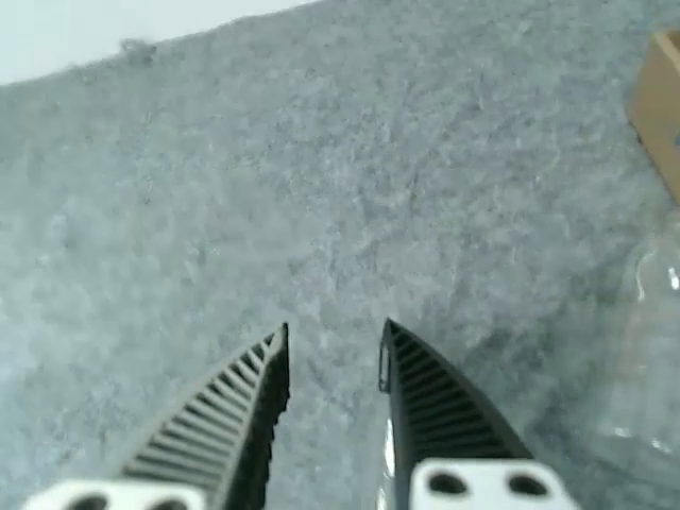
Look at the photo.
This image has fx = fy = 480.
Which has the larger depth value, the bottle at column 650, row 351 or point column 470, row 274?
point column 470, row 274
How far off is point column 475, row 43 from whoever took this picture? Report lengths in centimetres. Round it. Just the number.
29
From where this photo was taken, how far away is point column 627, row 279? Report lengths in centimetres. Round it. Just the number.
20
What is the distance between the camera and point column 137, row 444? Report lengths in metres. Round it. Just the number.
0.08
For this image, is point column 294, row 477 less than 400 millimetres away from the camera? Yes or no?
Yes
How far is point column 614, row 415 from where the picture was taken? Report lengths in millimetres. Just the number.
182
